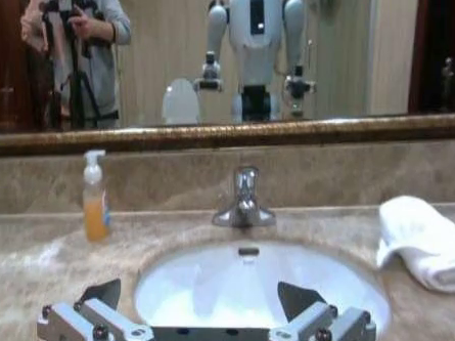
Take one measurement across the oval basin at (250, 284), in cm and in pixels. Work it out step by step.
Actual span ~ 44.4 cm
Opposite edges: (137, 281), (383, 289)
Span in the image = sqrt((383 - 137)**2 + (289 - 281)**2) = 246 px
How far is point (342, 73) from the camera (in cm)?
267.7
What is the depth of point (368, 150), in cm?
79.9
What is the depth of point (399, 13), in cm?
193.8
